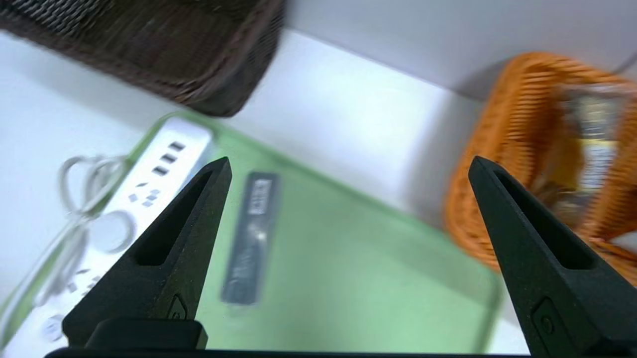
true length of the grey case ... 13 centimetres
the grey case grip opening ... 3 centimetres
